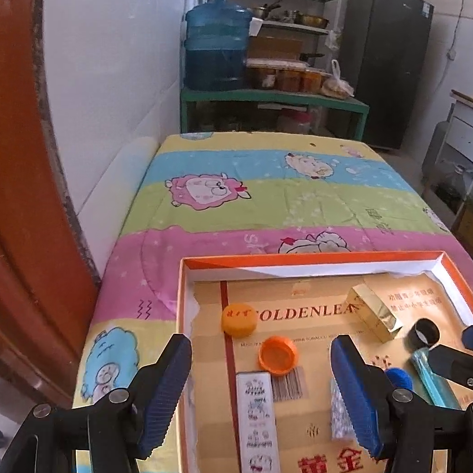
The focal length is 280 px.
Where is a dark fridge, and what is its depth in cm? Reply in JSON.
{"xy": [387, 62], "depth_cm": 158.8}
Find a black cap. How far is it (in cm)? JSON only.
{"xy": [423, 333], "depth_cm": 22.8}
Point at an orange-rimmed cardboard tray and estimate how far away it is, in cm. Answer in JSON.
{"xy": [316, 258], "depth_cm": 26.8}
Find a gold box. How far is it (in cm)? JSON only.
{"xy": [375, 312], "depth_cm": 23.6}
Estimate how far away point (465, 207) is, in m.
1.182
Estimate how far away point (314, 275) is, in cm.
28.6
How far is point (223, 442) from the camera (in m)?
0.165
